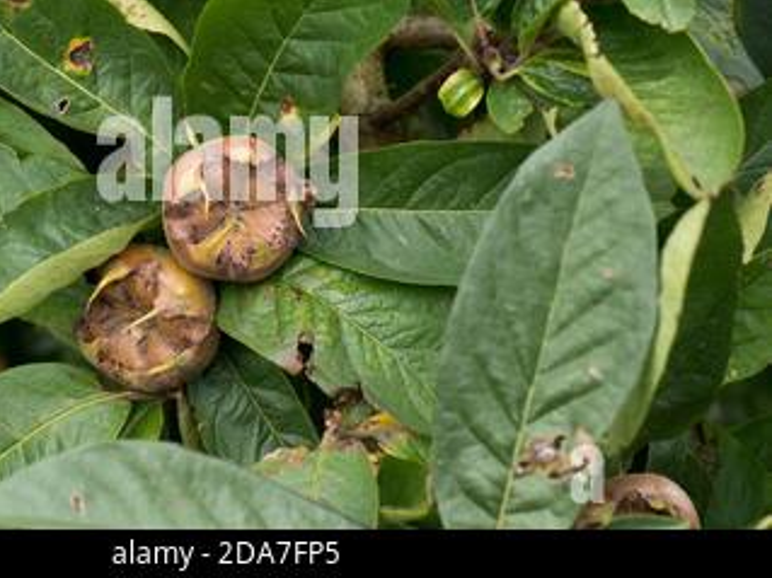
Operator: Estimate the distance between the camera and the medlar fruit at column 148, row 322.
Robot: Around 27.0 inches.
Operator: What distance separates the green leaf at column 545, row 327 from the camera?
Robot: Around 24.3 inches.
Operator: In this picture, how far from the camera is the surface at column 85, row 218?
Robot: Around 27.1 inches.
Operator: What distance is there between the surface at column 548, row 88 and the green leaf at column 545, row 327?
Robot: Around 3.7 inches.
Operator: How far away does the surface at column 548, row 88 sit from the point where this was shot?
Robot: Around 27.2 inches.
